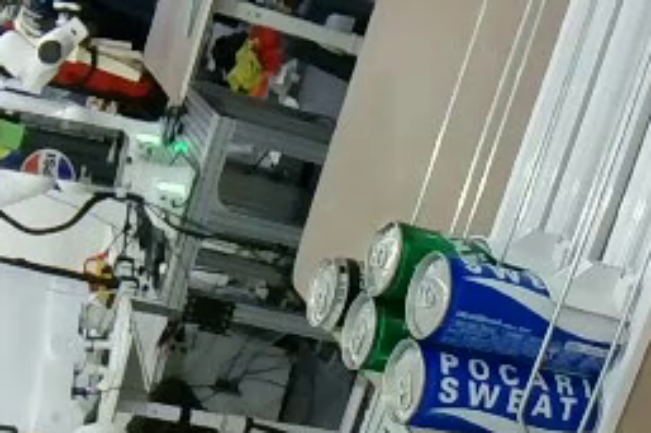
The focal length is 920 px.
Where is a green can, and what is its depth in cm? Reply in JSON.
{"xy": [376, 327], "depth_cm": 59.7}
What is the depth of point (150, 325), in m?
2.905
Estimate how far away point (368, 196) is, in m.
1.027
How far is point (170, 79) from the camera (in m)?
2.650
